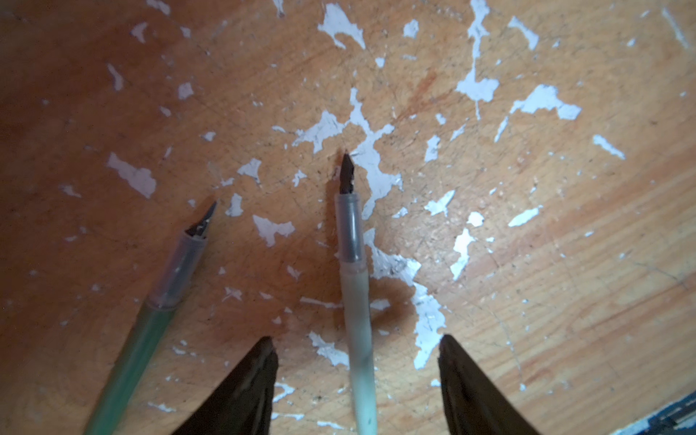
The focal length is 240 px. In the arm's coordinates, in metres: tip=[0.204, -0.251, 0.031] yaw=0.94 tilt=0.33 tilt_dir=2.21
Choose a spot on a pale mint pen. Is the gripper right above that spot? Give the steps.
Pale mint pen: at (357, 301)
Spot straight below the gripper: (350, 334)
Error right in the image ≈ 0.003 m
Error up in the image ≈ 0.015 m
Image right, in the arm's axes = (cos(yaw), sin(yaw)) = (cos(0.94), sin(0.94)) = (0.590, 0.808)
Image up, in the arm's axes = (-sin(yaw), cos(yaw)) = (-0.808, 0.590)
Move = error right · image right + error up · image up = 0.003 · (0.590, 0.808) + 0.015 · (-0.808, 0.590) = (-0.010, 0.011) m
Target = tip + move = (0.204, -0.251) + (-0.010, 0.011) = (0.194, -0.240) m
Distance to move = √((-0.010)² + 0.011²) = 0.015 m
Lined up (within 0.02 m)? 0.015 < 0.02, so yes
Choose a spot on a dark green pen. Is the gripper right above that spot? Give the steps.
Dark green pen: at (151, 319)
Spot straight below the gripper: (350, 334)
Error right in the image ≈ -0.078 m
Error up in the image ≈ 0.011 m
Image right, in the arm's axes = (cos(yaw), sin(yaw)) = (cos(0.94), sin(0.94)) = (0.590, 0.808)
Image up, in the arm's axes = (-sin(yaw), cos(yaw)) = (-0.808, 0.590)
Move = error right · image right + error up · image up = -0.078 · (0.590, 0.808) + 0.011 · (-0.808, 0.590) = (-0.055, -0.057) m
Target = tip + move = (0.204, -0.251) + (-0.055, -0.057) = (0.149, -0.308) m
Distance to move = √((-0.055)² + (-0.057)²) = 0.079 m
Lined up (within 0.02 m)? 0.079 ≥ 0.02, so no
